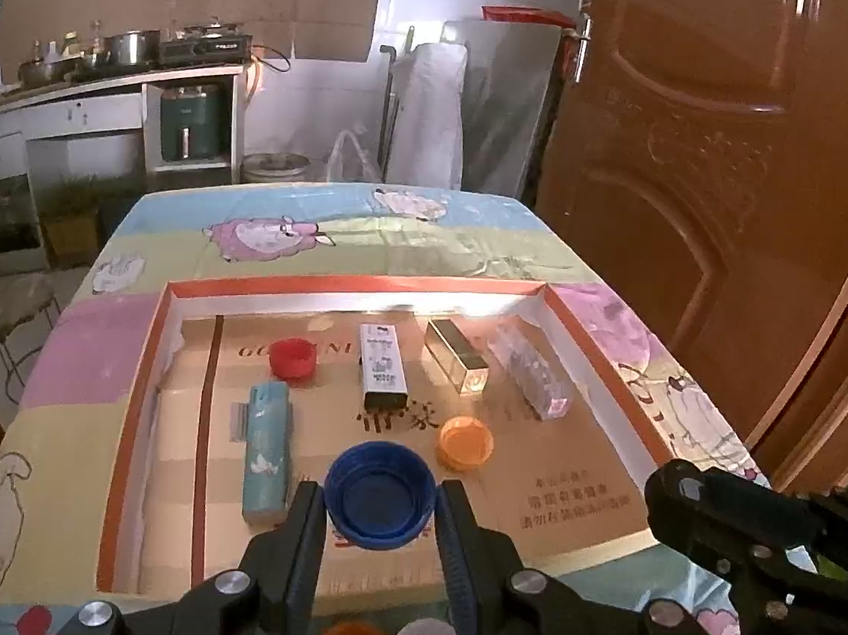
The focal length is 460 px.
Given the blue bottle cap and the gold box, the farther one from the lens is the gold box.
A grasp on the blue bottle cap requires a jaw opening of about 1 inch.
